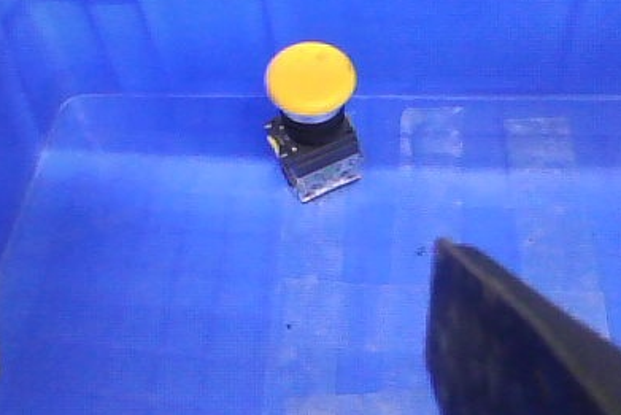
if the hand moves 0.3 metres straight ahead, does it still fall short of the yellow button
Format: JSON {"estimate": false}
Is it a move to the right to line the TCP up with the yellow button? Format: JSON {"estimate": true}
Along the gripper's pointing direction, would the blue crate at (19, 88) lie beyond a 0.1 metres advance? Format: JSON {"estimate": true}
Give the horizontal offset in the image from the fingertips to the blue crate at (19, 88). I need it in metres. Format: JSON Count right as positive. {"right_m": -0.090}
